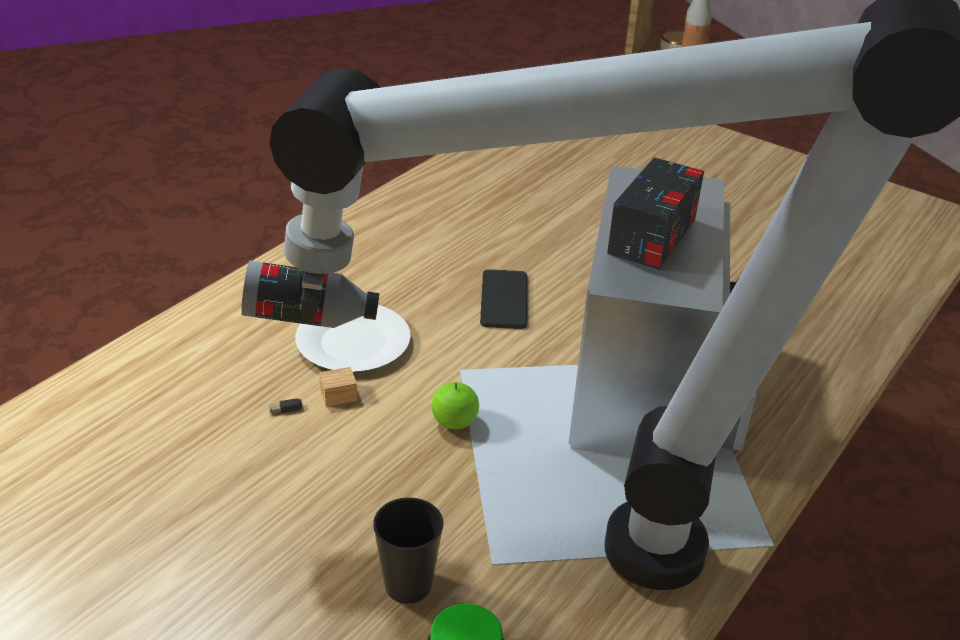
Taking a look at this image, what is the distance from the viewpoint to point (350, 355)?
1.51 m

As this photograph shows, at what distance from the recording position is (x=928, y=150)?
374.8 cm

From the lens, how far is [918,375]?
8.988 ft

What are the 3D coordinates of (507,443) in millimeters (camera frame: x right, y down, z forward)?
(36, 159, 1382)

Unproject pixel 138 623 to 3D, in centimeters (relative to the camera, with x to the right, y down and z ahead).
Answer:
(-36.3, 32.2, 113.7)

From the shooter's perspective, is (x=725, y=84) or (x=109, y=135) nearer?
(x=725, y=84)

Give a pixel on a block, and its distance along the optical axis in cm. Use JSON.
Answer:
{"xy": [338, 386], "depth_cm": 141.4}

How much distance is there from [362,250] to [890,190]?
0.98 meters

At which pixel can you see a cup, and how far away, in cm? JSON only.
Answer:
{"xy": [408, 531], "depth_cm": 118.3}

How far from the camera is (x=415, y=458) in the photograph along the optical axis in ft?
4.45

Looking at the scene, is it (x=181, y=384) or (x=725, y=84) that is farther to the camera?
(x=181, y=384)

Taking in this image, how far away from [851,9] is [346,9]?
2059 millimetres

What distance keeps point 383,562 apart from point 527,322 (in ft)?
1.78

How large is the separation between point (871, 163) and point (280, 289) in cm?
59.8

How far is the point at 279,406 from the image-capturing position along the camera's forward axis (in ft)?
4.62

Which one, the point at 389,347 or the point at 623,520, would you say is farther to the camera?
the point at 389,347

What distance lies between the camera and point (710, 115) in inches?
35.09

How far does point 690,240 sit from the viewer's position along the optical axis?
133.9 cm

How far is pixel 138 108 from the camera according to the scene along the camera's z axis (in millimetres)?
3776
